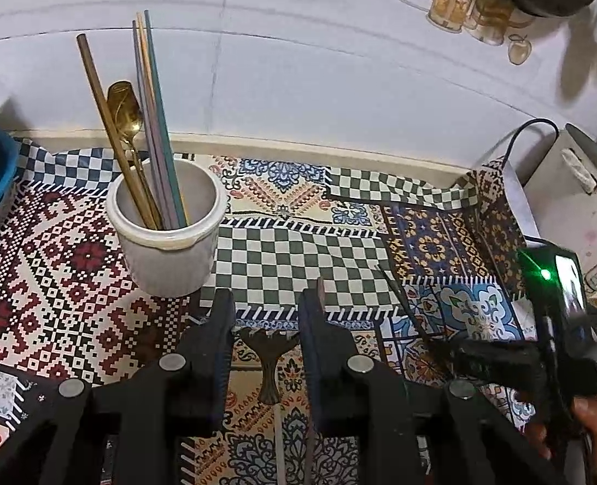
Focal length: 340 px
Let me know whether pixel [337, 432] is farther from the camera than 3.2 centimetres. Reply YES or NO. YES
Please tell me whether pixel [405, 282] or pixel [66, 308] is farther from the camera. Pixel [405, 282]
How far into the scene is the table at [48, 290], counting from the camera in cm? ~24.4 centimetres
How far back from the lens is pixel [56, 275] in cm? ~25.6 centimetres
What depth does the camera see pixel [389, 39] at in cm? ~31.5 centimetres
